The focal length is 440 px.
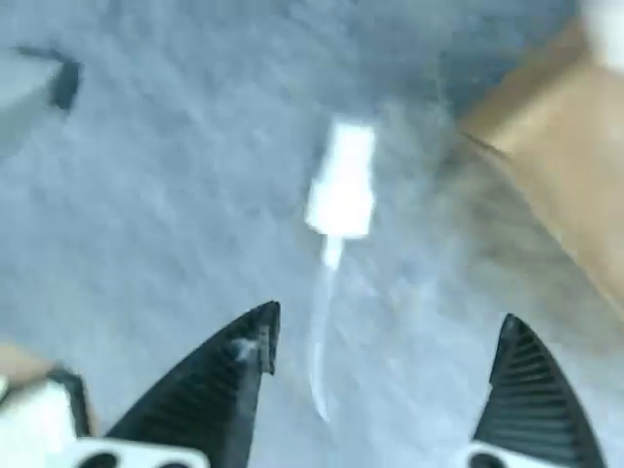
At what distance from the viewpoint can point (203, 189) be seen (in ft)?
0.559

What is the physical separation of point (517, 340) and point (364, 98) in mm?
94

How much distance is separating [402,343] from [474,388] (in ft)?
0.143

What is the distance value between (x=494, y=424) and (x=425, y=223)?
10.0 centimetres

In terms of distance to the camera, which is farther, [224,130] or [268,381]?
[268,381]

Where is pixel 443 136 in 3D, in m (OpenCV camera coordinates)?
(0.043, -0.035, 0.159)

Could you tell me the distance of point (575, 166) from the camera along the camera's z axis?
0.161 meters

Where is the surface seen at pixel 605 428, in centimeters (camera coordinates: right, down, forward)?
(14.0, 9.6, 21.7)

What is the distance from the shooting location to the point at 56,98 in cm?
15.7

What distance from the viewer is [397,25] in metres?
0.144

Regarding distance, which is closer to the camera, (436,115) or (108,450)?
(108,450)

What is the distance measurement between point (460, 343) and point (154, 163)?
150mm

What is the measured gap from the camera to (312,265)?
183mm

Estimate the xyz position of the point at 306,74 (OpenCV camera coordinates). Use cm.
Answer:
(-0.6, -5.5, 15.1)

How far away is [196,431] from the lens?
8.2cm

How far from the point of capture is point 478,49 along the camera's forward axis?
0.146m

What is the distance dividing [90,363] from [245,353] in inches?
5.66

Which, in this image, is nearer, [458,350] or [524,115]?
[524,115]

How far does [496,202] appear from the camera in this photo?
16.9 cm

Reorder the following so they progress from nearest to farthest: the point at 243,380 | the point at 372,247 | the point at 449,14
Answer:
the point at 243,380
the point at 449,14
the point at 372,247

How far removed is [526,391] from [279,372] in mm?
139

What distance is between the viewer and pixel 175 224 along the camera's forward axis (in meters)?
0.177

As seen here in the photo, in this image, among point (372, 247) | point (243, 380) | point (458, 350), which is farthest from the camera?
point (458, 350)
